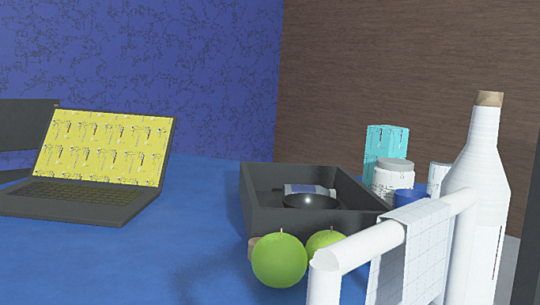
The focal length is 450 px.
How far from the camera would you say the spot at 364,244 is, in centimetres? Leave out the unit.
29.1

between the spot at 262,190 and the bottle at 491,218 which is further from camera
spot at 262,190

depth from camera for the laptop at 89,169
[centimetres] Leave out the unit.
106.6

